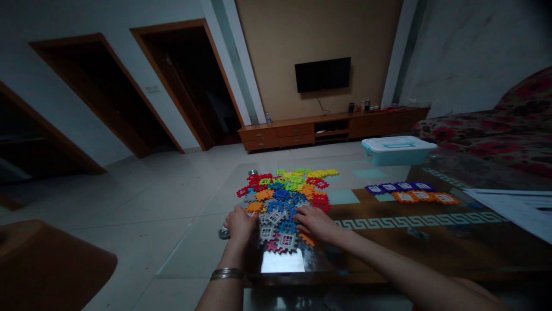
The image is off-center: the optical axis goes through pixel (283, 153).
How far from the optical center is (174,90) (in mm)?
1952

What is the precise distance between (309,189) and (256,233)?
0.259 metres

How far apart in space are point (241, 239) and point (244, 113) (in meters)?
2.114

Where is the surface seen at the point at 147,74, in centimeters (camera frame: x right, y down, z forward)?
(-182.7, -141.3, 184.1)

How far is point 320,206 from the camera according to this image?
462 millimetres

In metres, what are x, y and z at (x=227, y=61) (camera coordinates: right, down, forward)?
(-0.661, -1.454, 1.636)

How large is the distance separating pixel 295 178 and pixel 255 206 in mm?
226

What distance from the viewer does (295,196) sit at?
0.503 metres

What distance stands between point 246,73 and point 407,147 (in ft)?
6.641

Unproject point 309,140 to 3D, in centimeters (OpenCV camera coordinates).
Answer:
(38.7, -23.4, 199.5)

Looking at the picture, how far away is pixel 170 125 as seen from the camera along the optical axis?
2.342m

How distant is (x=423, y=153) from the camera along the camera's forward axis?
620 mm

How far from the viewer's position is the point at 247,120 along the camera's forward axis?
2.155m

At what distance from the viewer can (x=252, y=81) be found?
1.823 meters

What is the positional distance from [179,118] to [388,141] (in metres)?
2.790

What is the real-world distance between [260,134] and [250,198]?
1473mm

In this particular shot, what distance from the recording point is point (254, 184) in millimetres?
618

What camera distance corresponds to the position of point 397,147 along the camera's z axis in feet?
2.050
